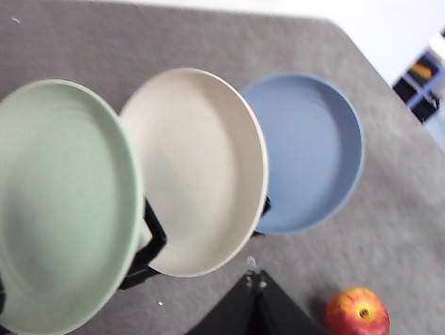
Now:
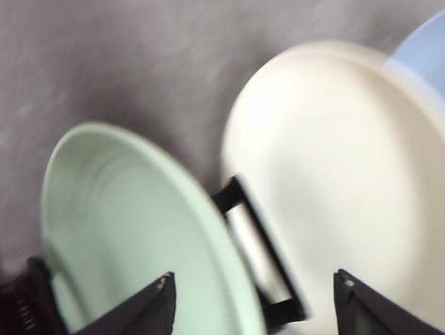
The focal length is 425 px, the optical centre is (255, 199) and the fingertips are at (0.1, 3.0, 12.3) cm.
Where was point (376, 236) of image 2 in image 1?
[209, 193]
